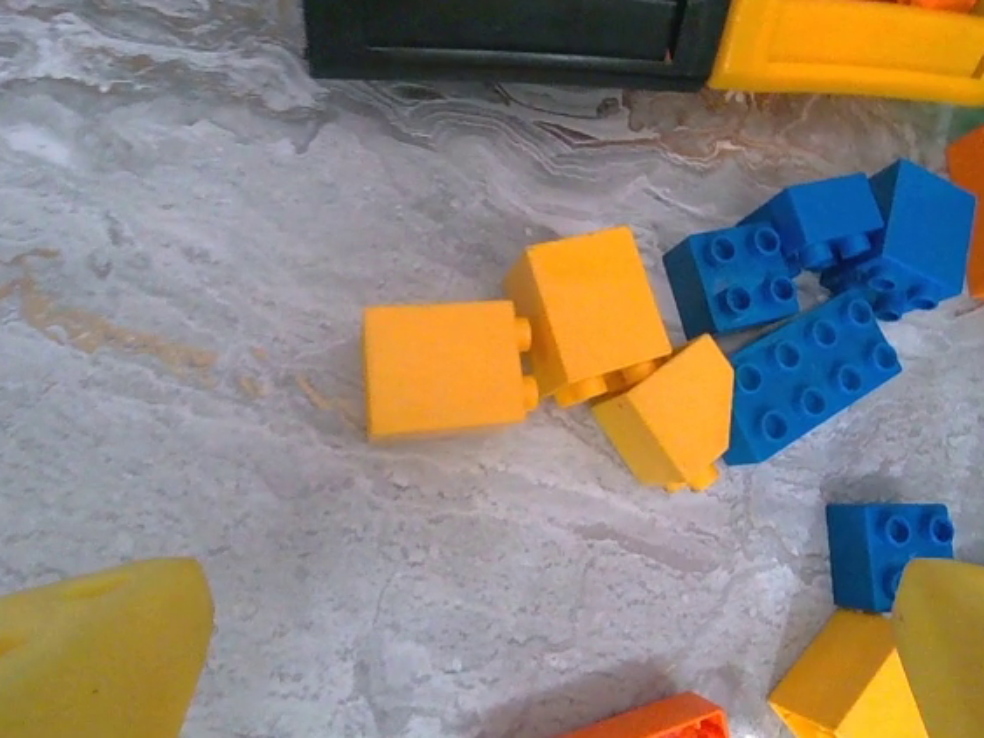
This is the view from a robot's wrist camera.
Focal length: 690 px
Q1. In a horizontally flipped copy of this photo, which side of the yellow brick at pixel (x=666, y=425) would the adjacent blue brick at pixel (x=876, y=539) be on: right or left?
A1. Left

Q2. Hauling the adjacent blue brick at pixel (x=876, y=539) over to the yellow brick at pixel (x=666, y=425), which side of the adjacent blue brick at pixel (x=876, y=539) is the trailing side, left or right?
A2. Right

Q3. If a hook dragged the yellow-orange bin at pixel (x=787, y=42) horizontally until it lined up with the picture's centre, would it move right or left?
A3. Left

